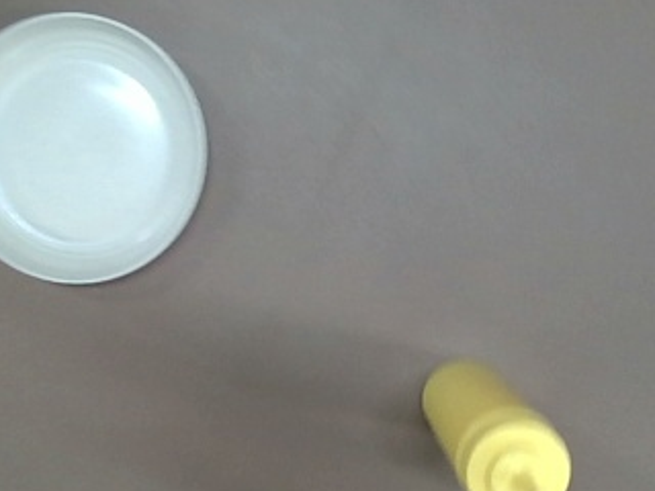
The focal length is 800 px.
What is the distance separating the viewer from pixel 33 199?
603 millimetres

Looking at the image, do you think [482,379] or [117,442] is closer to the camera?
[482,379]

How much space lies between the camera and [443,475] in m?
0.638

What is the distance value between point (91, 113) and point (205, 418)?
10.08 inches

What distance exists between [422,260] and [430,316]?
0.144 ft

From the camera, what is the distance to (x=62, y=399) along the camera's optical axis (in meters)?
0.622

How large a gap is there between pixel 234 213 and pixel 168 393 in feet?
0.507

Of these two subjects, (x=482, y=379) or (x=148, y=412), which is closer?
(x=482, y=379)

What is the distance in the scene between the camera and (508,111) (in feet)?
2.027

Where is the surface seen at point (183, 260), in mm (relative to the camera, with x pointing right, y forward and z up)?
(-114, 617, -12)

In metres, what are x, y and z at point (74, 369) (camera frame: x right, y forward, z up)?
(-0.205, 0.620, -0.100)

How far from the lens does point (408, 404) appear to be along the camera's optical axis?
0.632 m

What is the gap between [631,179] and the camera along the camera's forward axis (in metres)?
0.625

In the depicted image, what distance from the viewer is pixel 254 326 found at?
24.53 inches

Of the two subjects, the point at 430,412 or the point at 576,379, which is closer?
the point at 430,412

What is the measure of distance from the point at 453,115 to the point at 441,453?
26.5 cm

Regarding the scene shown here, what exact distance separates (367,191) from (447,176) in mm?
61

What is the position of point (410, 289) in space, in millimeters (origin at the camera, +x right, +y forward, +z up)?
(63, 625, -35)

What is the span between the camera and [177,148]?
60.1 cm

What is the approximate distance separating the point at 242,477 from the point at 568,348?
0.278 m

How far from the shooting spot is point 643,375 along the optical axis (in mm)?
637
